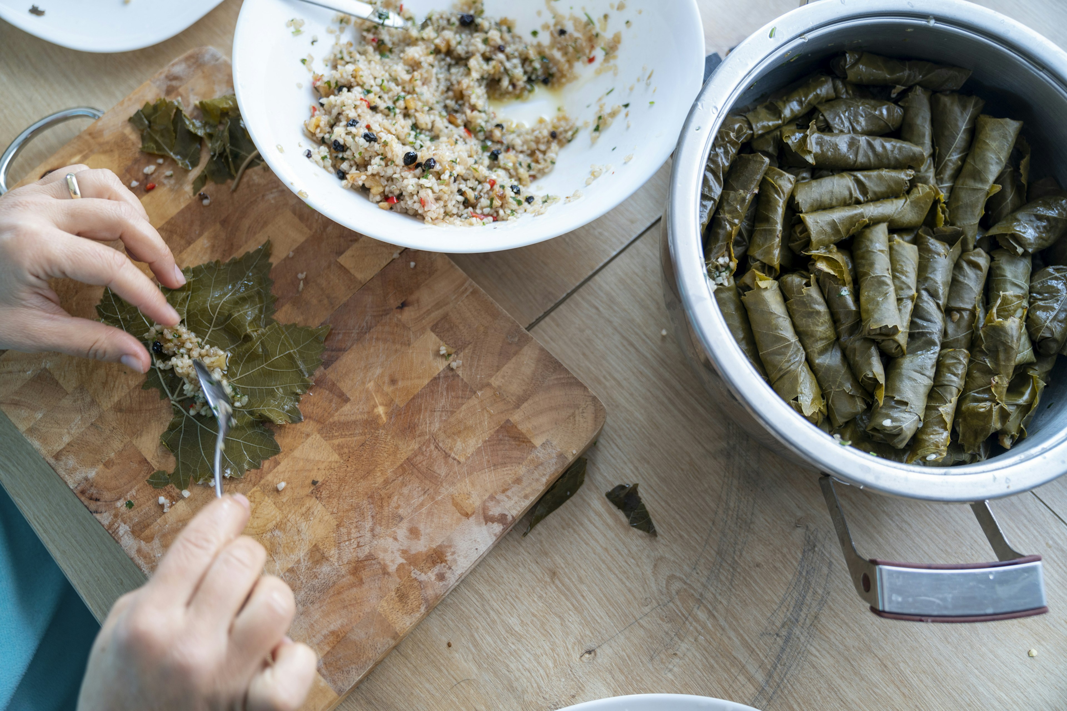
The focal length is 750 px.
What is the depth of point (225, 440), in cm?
45.0
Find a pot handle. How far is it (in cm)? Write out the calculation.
Pixel: (944, 579)
Opposite edges: (846, 560), (1045, 598)
Apparent size = √((1045 − 846)² + (598 − 560)²) = 203 px
Real size ≈ 9.3 cm
Depth = focal length × real size / apparent size = 750 × 9.3 / 203 = 34.4 cm
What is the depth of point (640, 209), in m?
0.51
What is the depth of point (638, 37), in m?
0.47
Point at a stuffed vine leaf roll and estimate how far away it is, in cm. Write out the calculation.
Pixel: (919, 346)
Opposite edges: (893, 445), (957, 233)
Apparent size = √((957 − 893)² + (445 − 233)²) = 221 px
Real size ≈ 12.5 cm
Depth = focal length × real size / apparent size = 750 × 12.5 / 221 = 42.4 cm
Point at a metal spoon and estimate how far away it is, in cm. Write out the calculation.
Pixel: (220, 415)
Opposite edges: (201, 360), (221, 497)
Apparent size = √((221 − 201)² + (497 − 360)²) = 138 px
Real size ≈ 8.2 cm
Depth = focal length × real size / apparent size = 750 × 8.2 / 138 = 44.6 cm
